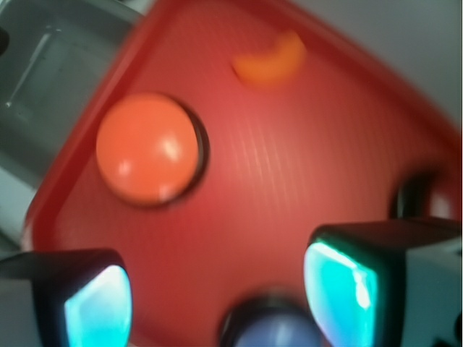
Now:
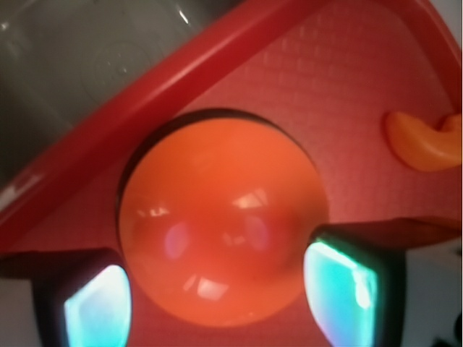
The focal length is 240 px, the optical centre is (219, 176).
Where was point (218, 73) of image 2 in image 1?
[128, 79]
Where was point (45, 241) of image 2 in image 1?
[75, 198]
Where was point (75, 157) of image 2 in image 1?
[74, 144]
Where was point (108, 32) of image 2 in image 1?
[74, 84]
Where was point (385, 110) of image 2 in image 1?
[230, 58]
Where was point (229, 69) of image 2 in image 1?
[133, 75]
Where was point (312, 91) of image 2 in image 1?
[182, 67]
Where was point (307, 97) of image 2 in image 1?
[181, 71]
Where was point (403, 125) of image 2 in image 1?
[238, 61]
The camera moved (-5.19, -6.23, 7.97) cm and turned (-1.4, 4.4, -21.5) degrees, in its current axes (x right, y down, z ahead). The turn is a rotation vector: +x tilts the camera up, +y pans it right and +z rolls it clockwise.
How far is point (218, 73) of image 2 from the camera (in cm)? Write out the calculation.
Same point in image 1: (128, 79)
Lens distortion: small
Corrected for the turn = (128, 79) rotated by (1.4, -4.4, 21.5) degrees = (151, 38)
Disparity in x = 151 - 218 = -67 px
Pixels from centre = 151 - 219 = -68 px
Depth = (focal length × move right - pixels from centre × move ahead) / disparity = (240 × (-5.19) - (-68) × 7.97) / (-67) = (-1245.6 - (-541.96)) / (-67) = -703.64 / (-67) = 10.5 cm
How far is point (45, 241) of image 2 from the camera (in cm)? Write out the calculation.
Same point in image 1: (75, 198)
Lens distortion: too large to triangulate
Depth ≈ 10.0 cm
